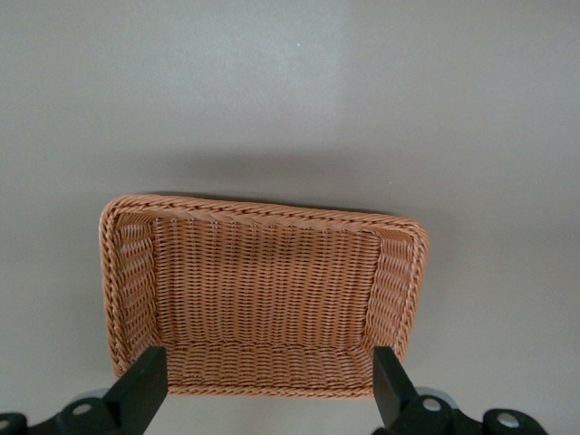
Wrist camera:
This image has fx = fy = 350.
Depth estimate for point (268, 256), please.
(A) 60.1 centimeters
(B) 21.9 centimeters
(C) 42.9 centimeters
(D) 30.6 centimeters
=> (C)
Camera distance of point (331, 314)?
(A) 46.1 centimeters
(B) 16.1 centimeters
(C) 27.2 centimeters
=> (A)
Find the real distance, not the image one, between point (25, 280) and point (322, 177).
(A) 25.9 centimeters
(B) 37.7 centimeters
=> (B)
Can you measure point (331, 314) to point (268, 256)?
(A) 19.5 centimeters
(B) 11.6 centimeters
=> (B)
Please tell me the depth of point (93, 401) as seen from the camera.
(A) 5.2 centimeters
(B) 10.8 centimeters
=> (B)
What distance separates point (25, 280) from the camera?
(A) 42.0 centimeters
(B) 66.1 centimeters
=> (A)
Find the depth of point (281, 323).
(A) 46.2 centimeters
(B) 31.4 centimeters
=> (A)
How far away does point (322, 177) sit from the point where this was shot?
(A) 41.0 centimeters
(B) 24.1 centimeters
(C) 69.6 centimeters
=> (A)
